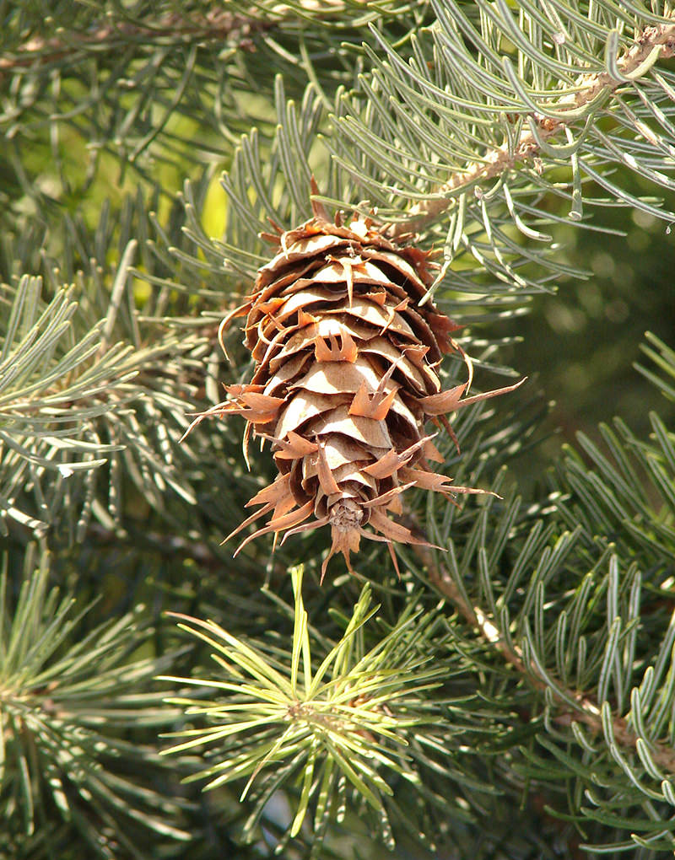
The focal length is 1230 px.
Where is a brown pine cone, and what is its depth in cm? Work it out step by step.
Position in the image: (345, 384)
Edge pixels: (337, 221), (350, 569)
Span in the image = sqrt((350 - 337)^2 + (569 - 221)^2) = 348 px
True span ≈ 6.3 cm
Depth = focal length * true span / span in the image = 1230 * 6.3 / 348 = 22.3 cm
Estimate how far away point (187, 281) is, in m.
0.280
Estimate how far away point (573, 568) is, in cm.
27.3
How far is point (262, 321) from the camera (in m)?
0.230
